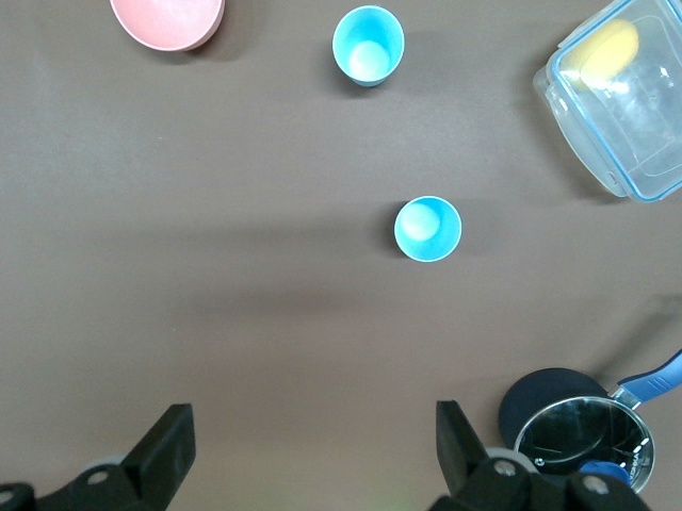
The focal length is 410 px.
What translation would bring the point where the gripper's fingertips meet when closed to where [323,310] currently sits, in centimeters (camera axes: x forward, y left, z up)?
(42.4, 1.8, -1.6)

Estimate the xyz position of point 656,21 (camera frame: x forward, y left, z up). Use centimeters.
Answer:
(43.2, -33.0, 24.8)

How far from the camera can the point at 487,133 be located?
526 millimetres

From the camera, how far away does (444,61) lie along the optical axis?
51.2cm

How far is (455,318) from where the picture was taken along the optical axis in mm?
578

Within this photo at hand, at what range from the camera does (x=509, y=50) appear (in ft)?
1.65

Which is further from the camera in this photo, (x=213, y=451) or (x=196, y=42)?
(x=213, y=451)

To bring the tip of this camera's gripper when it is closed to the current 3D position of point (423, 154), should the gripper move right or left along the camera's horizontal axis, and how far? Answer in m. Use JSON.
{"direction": "right", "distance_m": 0.115}

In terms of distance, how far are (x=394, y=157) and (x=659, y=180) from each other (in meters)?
0.30

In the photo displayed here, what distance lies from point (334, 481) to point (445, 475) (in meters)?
0.59

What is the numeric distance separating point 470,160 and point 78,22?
540 mm

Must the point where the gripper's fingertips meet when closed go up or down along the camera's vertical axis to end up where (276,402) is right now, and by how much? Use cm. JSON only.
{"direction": "down", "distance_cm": 16.2}

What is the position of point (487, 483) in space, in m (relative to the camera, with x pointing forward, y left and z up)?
(0.098, -0.035, -0.054)

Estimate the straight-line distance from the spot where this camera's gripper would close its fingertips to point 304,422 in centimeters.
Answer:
50.4

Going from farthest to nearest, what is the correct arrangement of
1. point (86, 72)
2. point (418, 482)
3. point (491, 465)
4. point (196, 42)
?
point (418, 482) > point (86, 72) > point (196, 42) > point (491, 465)

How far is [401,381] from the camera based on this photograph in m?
0.60

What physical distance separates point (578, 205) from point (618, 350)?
0.709 ft

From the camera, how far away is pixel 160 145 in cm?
55.6

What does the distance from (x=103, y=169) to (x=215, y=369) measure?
1.075 feet

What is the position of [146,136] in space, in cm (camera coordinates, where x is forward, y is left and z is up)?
(55.5, 26.7, 16.3)

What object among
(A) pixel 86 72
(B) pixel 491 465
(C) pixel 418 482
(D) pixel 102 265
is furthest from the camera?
(C) pixel 418 482

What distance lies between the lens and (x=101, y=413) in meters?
0.65

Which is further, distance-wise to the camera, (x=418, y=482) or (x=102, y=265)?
(x=418, y=482)

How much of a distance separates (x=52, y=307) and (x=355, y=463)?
0.52 meters

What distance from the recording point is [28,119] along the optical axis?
0.56 meters

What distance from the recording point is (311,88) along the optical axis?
529mm

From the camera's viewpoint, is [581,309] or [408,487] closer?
[581,309]
